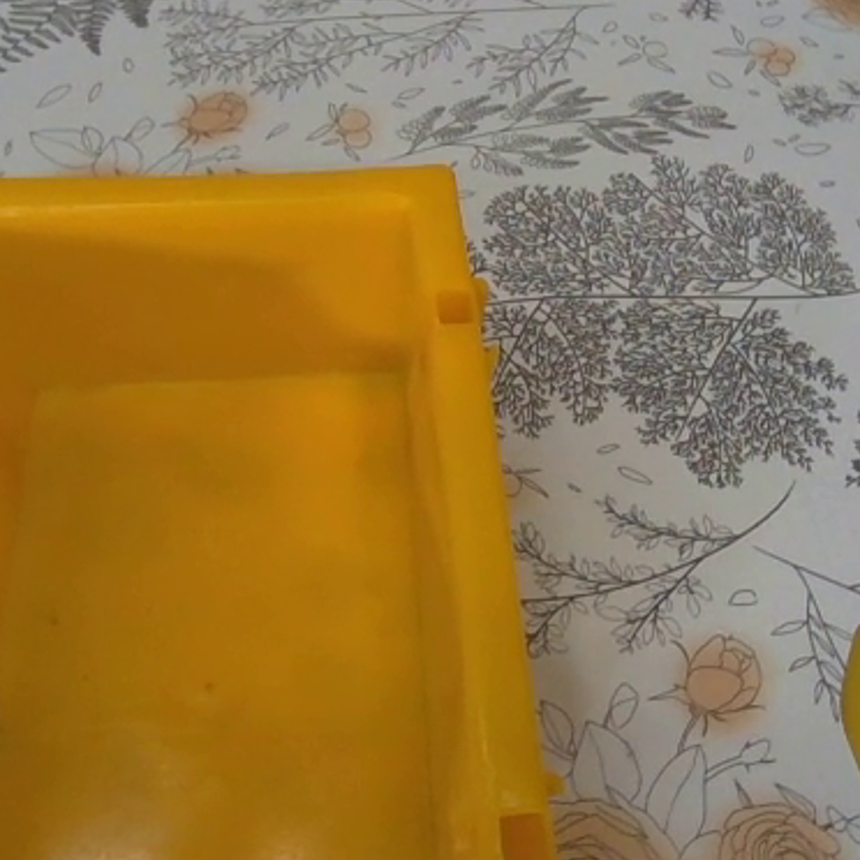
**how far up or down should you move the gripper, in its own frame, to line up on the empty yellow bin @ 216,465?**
It's 5.9 centimetres down.

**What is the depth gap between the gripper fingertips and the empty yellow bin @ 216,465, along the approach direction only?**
12.6 centimetres from the fingertips.

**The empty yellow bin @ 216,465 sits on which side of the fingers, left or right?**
Left!

